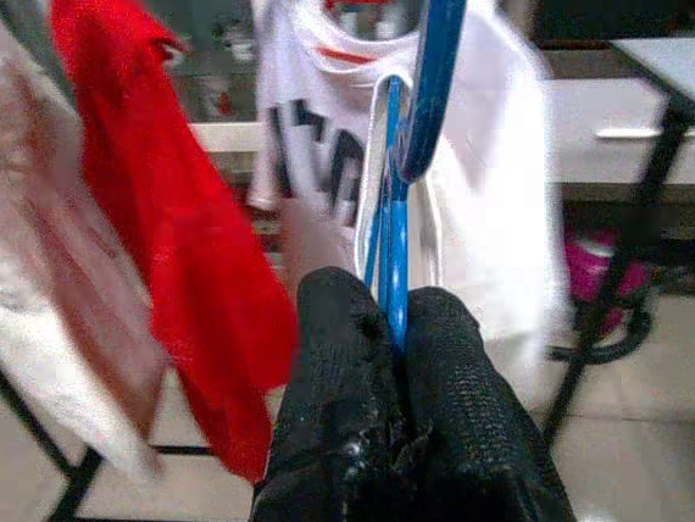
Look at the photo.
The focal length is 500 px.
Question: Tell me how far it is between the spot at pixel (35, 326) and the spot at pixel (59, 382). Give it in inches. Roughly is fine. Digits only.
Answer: 2

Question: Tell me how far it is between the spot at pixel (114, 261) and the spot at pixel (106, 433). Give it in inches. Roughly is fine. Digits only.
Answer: 7

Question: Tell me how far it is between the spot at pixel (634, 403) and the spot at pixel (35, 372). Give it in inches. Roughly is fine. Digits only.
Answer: 41

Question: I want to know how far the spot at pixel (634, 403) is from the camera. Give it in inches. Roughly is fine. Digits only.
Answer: 39

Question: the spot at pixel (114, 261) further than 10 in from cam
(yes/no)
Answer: Yes

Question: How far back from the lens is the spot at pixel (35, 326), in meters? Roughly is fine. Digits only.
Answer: 0.40

